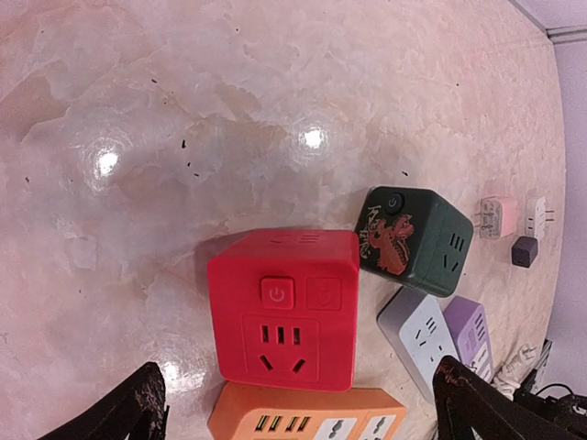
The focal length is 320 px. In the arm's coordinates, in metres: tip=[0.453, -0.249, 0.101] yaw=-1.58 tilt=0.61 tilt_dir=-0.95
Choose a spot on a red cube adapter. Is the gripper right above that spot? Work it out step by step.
Red cube adapter: pixel (284, 307)
Spot straight below the gripper: (256, 340)
Gap right in the image ≈ 0.009 m
Gap up in the image ≈ 0.015 m
Image right, in the arm's axes = (cos(yaw), sin(yaw)) = (cos(-1.58), sin(-1.58)) = (-0.009, -1.000)
Image up, in the arm's axes = (-sin(yaw), cos(yaw)) = (1.000, -0.009)
Move = gap right * image right + gap up * image up = 0.009 * (-0.009, -1.000) + 0.015 * (1.000, -0.009) = (0.015, -0.009) m
New position = tip + move = (0.453, -0.249) + (0.015, -0.009) = (0.468, -0.258) m
Length of the move = sqrt(0.015^2 + (-0.009)^2) = 0.017 m
Lined up (within 0.02 m)? 0.017 < 0.02, so yes
